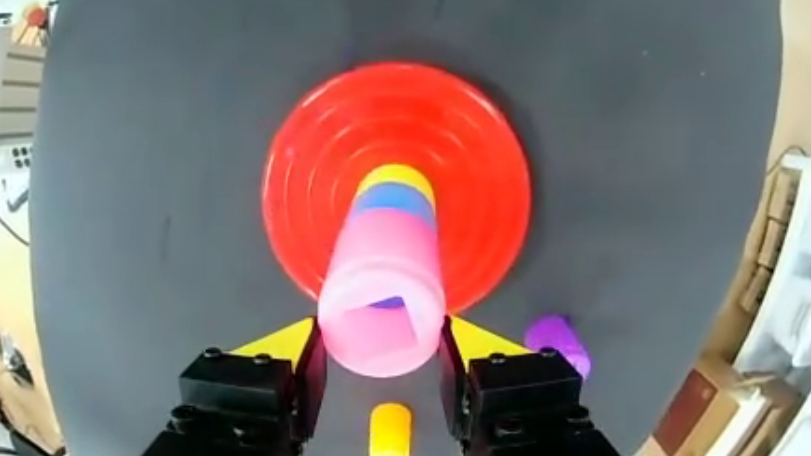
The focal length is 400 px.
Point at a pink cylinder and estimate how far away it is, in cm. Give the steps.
Pixel: (382, 303)
Endpoints: (320, 292), (443, 292)
Size in the image = 443 − 320 = 123 px
Real size ≈ 3.5 cm
Depth = focal length × real size / size in the image = 400 × 3.5 / 123 = 11.4 cm
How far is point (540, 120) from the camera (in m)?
0.241
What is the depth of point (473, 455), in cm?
7.0
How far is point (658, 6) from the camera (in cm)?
22.1
